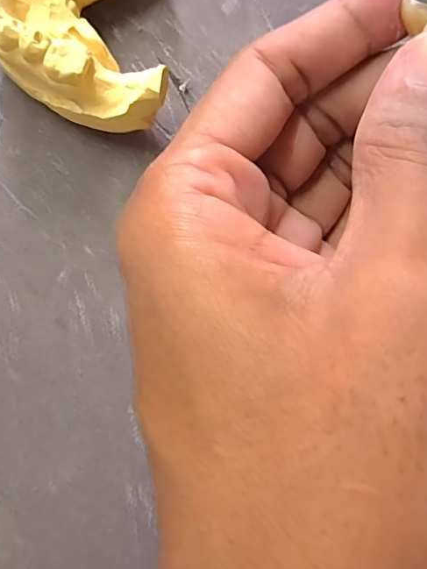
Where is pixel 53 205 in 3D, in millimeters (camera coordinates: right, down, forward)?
(-48, -23, 142)

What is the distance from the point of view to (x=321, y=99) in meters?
0.114

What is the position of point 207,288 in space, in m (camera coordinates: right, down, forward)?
(-0.001, 0.000, 0.084)

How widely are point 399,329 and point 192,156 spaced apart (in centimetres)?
4.9

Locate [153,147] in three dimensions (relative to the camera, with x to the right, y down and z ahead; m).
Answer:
(-0.018, -0.042, 0.146)

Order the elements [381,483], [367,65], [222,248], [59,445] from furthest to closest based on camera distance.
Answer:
[59,445], [367,65], [222,248], [381,483]

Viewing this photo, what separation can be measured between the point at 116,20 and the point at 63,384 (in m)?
0.114

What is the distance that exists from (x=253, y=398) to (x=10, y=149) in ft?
0.358

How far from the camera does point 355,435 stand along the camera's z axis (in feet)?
0.227

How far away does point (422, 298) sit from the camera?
2.80 inches

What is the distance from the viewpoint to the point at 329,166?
12.8cm

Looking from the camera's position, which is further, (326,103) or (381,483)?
(326,103)

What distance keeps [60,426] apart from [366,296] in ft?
0.307

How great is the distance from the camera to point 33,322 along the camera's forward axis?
0.137 m

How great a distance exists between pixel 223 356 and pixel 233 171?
39 mm

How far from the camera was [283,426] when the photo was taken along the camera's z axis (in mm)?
73

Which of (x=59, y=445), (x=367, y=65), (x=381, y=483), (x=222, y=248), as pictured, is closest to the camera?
(x=381, y=483)

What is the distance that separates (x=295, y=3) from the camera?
155 mm

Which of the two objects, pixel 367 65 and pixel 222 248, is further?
pixel 367 65

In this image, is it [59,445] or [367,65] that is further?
[59,445]

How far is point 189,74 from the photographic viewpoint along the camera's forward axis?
0.149 metres

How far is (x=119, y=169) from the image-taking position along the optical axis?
0.473 feet
